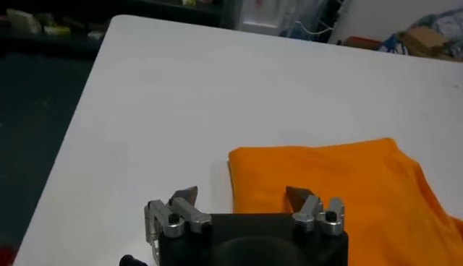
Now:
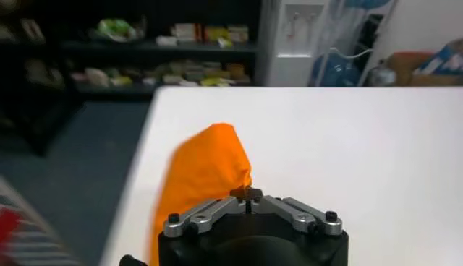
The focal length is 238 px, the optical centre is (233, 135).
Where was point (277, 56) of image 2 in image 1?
[243, 22]
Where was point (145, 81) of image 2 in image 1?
[90, 35]
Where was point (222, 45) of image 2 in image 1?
[184, 3]
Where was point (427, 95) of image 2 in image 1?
[396, 59]
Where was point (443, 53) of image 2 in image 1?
[390, 41]
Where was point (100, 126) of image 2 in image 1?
[29, 82]
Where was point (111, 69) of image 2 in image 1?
[44, 15]
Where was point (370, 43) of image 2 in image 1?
[332, 23]
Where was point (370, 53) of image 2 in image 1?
[330, 32]
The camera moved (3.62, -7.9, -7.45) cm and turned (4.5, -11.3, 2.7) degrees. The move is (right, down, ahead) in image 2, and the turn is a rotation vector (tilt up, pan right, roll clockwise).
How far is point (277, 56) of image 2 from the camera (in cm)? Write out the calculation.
Match in image 1: (243, 22)
Lens distortion: small
Without the rotation = (243, 22) rotated by (-4.5, 11.3, -2.7) degrees = (285, 40)
Shift in y = 40 - 56 = -16 px
Pixels from centre = 40 - 135 = -95 px
Depth = (focal length · move down - pixels from centre · move ahead) / shift = (238 · (-7.9) - (-95) · (-7.45)) / (-16) = (-1880.2 - 707.75) / (-16) = -2587.95 / (-16) = 161.7 cm
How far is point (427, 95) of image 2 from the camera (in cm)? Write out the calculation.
Match in image 1: (396, 59)
Lens distortion: small
Without the rotation = (396, 59) rotated by (-4.5, 11.3, -2.7) degrees = (467, 58)
Shift in x = 467 - 427 = 40 px
Pixels from centre = 467 - 233 = 234 px
Depth = (focal length · move right - pixels from centre · move ahead) / shift = (238 · 3.62 - 234 · (-7.45)) / 40 = (861.56 - (-1743.3)) / 40 = 2604.86 / 40 = 65.1 cm
